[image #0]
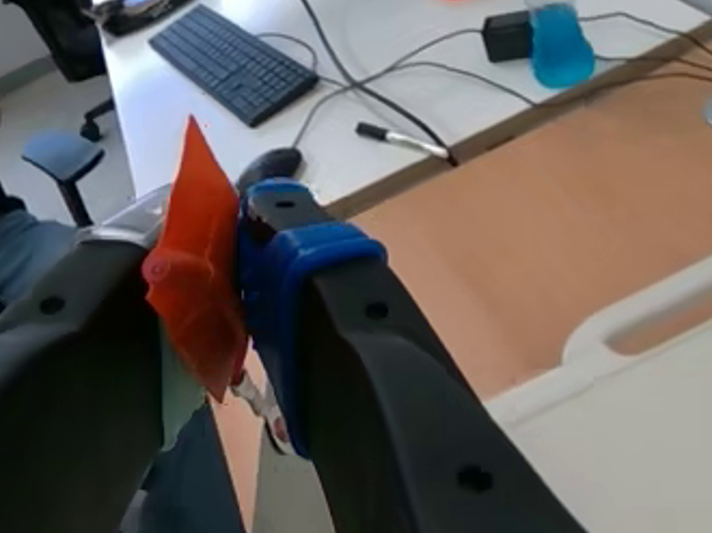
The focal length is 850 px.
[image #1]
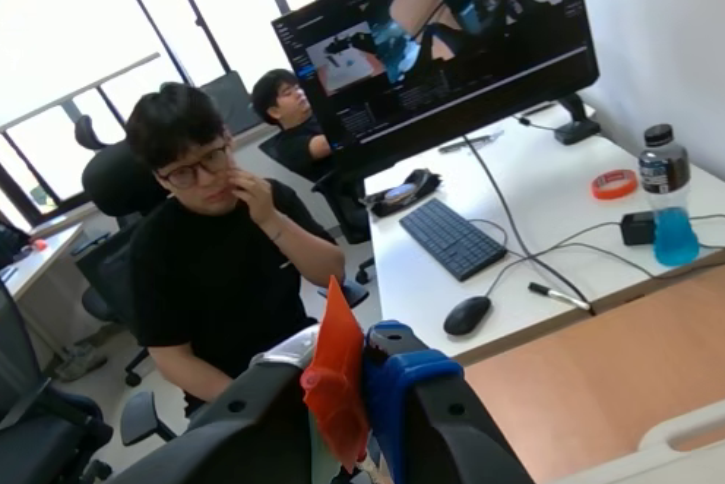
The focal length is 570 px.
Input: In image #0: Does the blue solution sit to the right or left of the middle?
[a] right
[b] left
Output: a
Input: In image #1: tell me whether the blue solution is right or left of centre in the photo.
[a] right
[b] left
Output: a
